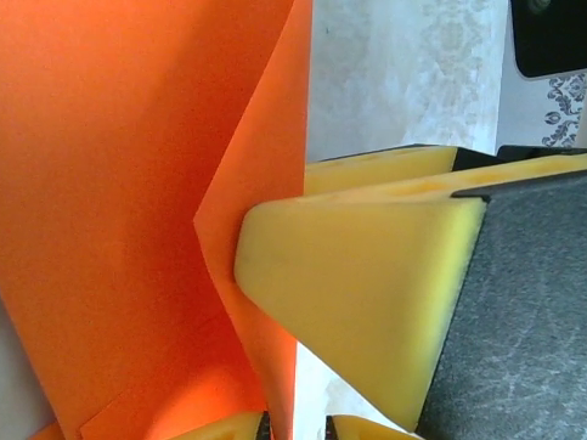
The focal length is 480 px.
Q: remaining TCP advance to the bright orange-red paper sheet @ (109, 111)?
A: ~1.6 cm
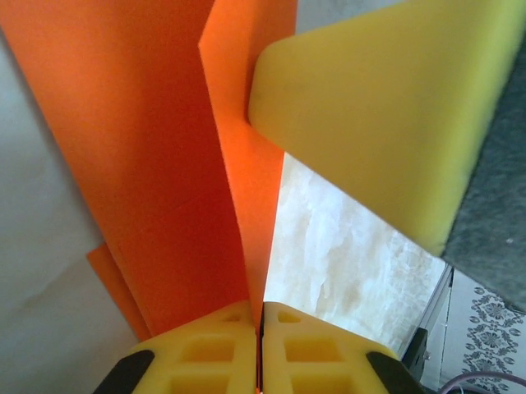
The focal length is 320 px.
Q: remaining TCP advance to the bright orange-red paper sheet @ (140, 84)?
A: ~0.7 cm
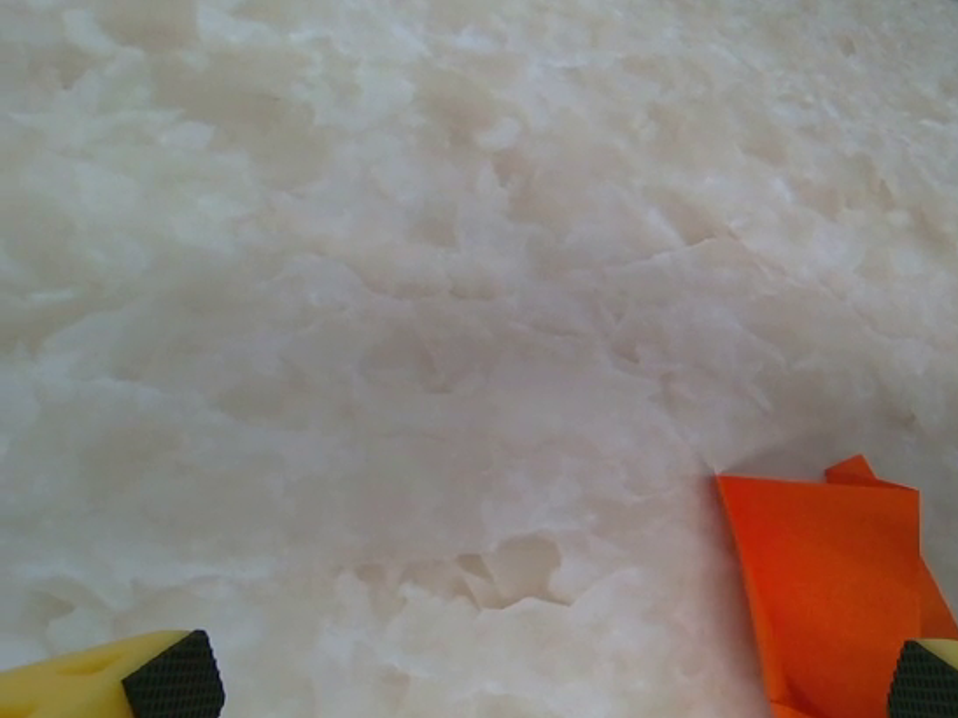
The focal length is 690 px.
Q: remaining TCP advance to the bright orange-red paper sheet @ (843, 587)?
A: ~14.0 cm
